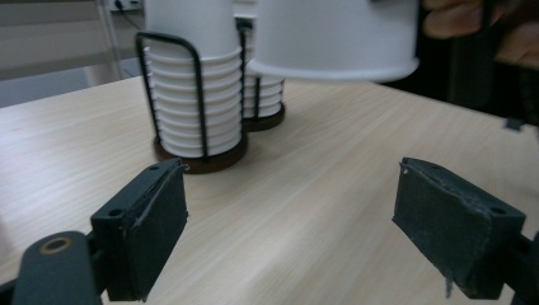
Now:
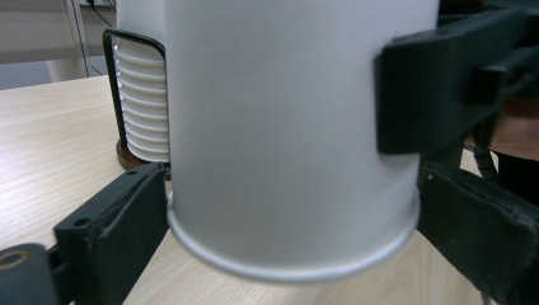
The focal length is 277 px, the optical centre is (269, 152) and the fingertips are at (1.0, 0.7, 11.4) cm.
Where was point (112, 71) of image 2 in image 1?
[144, 72]
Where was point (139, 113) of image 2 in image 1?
[172, 111]
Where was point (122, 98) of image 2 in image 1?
[155, 97]
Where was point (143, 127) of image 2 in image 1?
[177, 124]
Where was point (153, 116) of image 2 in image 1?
[186, 112]
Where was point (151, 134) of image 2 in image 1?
[185, 130]
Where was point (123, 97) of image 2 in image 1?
[157, 96]
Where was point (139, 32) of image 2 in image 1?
[168, 32]
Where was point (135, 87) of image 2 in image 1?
[167, 86]
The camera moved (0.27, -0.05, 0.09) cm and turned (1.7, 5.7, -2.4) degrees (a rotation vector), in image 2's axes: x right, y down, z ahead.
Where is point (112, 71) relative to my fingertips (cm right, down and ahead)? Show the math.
In image 1: (144, 72)
Lens distortion: small
Without the rotation = (144, 72) rotated by (-1.7, -5.7, 2.4) degrees = (114, 71)
Disparity in x = 114 − 112 = 2 px, too small to triangulate
Depth by eye ≈ 24.4 cm
Right of the camera ≈ -14.0 cm
Down from the camera ≈ -7.2 cm
From the fingertips = (right, down, depth) − fingertips = (-14.0, -7.2, 24.4) − (1.0, 0.7, 11.4) = (-15.0, -7.9, 13.0) cm
Between the fingers? no
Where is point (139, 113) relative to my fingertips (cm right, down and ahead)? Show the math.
In image 1: (172, 111)
Lens distortion: small
Without the rotation = (172, 111) rotated by (-1.7, -5.7, 2.4) degrees = (142, 113)
Disparity in x = 142 − 139 = 3 px, too small to triangulate
Depth by eye ≈ 24.5 cm
Right of the camera = (x − centre x) × depth ÷ focal length = (139 − 269) × 24.5 ÷ 277 = -11.5 cm
Down from the camera = (y − centre y) × depth ÷ focal length = (113 − 152) × 24.5 ÷ 277 = -3.4 cm
From the fingertips = (right, down, depth) − fingertips = (-11.5, -3.4, 24.5) − (1.0, 0.7, 11.4) = (-12.5, -4.1, 13.1) cm
Between the fingers? no
